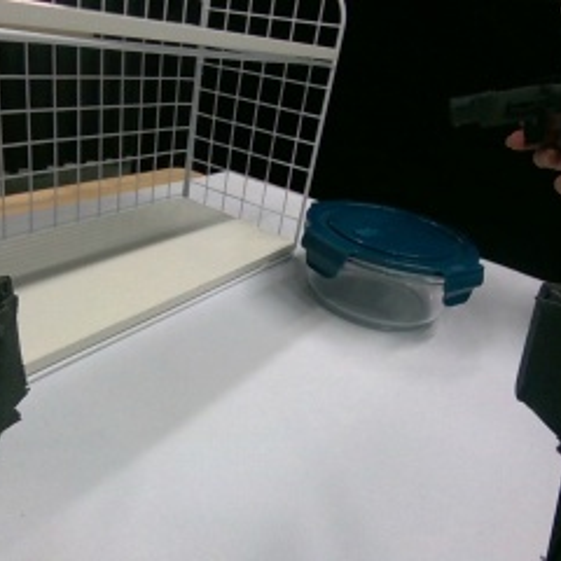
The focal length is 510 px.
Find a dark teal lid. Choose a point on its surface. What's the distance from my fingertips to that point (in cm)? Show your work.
Where the fingertips would meet: at (265, 314), depth ≈ 11.4 cm
Dark teal lid: at (375, 234), depth ≈ 41.8 cm
Ahead = object depth - fingertip depth = 41.8 - 11.4 = 30.4 cm
Right of the fingertips ≈ 11.6 cm
Down from the fingertips ≈ -4.5 cm
Distance = √(ahead² + right² + down²) = √(30.4² + 11.6² + (-4.5)²) = 32.8 cm
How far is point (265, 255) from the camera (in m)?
0.486
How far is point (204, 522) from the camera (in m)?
0.234
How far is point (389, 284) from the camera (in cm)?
45.7
